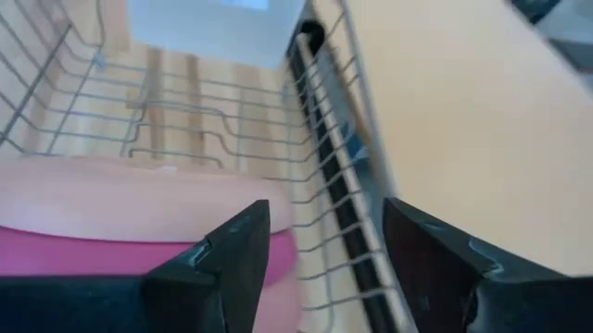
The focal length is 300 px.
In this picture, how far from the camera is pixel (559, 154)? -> Roughly 0.541 m.
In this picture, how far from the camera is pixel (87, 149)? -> Roughly 0.312 m.
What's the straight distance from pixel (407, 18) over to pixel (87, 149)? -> Around 0.669 m, point to point.
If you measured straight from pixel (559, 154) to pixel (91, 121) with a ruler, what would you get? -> My estimate is 0.739 m.
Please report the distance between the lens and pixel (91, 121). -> Estimated at 0.331 m.
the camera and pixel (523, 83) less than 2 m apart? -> Yes.
